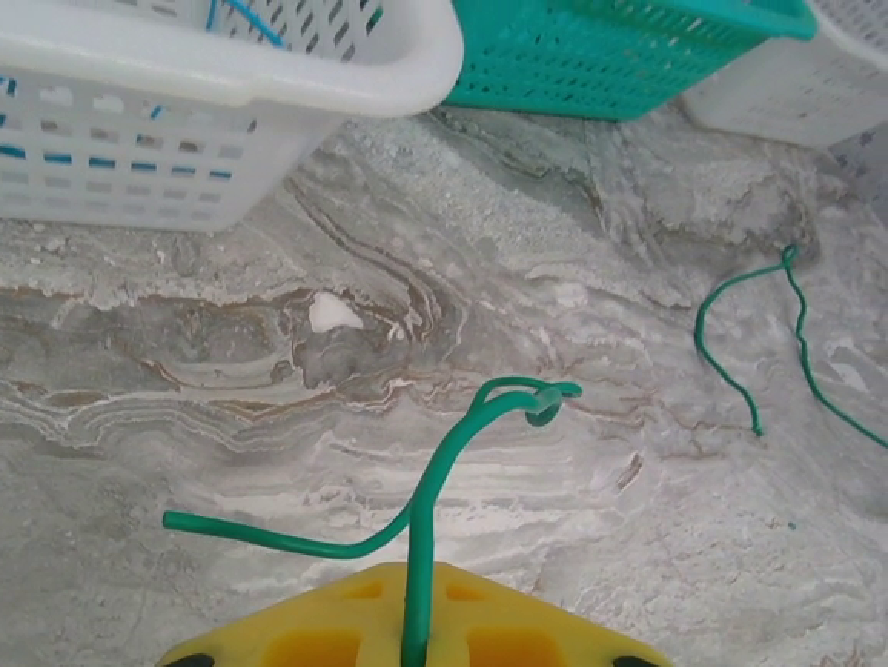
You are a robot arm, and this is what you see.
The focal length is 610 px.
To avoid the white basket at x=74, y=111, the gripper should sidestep right.
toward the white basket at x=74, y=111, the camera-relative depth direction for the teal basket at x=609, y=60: closer
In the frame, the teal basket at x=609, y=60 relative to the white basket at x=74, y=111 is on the right.
